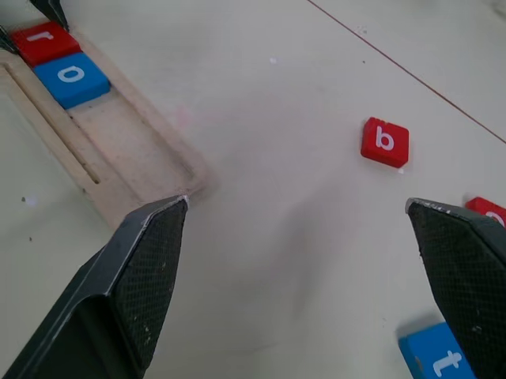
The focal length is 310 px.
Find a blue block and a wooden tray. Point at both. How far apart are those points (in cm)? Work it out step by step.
Blue block: at (73, 78), depth ≈ 18.2 cm
Wooden tray: at (127, 158), depth ≈ 17.2 cm
Gap across the image ≈ 6.1 cm
Depth gap = 18.2 − 17.2 = 1.0 cm
Total distance = √(gap across the image² + depth gap²) = √(6.1² + 1.0²) = 6.2 cm
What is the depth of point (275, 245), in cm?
16.5
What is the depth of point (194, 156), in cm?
18.1
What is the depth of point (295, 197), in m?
0.182
